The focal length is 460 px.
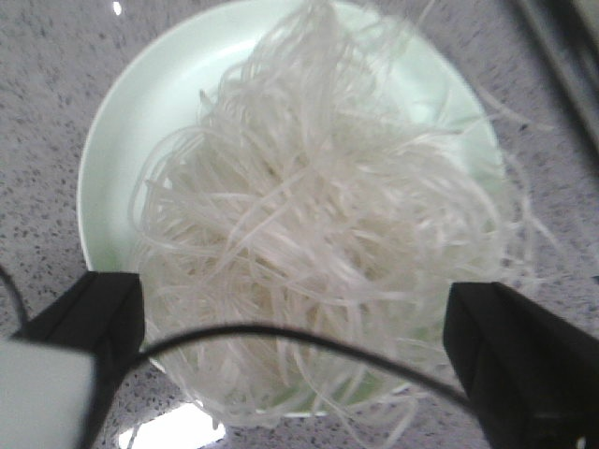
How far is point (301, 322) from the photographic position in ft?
0.521

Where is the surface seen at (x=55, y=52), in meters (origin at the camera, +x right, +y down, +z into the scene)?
(-0.116, -0.071, 0.219)

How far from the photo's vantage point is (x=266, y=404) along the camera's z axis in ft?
0.585

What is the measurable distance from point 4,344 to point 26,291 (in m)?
0.138

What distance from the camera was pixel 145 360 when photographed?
0.584ft

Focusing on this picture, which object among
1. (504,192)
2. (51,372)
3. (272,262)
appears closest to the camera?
(51,372)

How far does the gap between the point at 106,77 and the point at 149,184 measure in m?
0.062

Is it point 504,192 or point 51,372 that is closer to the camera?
point 51,372

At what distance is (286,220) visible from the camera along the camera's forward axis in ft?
0.494

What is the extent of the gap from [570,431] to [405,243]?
0.100 m

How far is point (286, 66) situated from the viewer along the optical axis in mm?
188

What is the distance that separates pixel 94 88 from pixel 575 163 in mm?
239

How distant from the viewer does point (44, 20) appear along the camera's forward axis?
0.727 feet

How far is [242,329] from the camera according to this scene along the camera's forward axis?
16.0 centimetres

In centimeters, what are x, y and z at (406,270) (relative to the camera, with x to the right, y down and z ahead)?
(3.9, 2.4, 16.7)

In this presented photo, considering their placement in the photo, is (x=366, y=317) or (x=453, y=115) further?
(x=453, y=115)

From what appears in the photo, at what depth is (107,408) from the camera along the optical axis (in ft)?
0.268

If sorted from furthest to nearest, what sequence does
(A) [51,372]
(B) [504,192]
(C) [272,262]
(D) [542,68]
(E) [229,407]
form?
(D) [542,68] > (B) [504,192] > (E) [229,407] > (C) [272,262] > (A) [51,372]

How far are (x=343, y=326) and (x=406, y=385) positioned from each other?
56 mm

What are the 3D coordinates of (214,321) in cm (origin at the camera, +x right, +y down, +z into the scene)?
(-3.0, 4.1, 16.1)

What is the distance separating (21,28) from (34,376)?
205 millimetres

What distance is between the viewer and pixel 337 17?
219mm

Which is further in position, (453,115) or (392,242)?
(453,115)
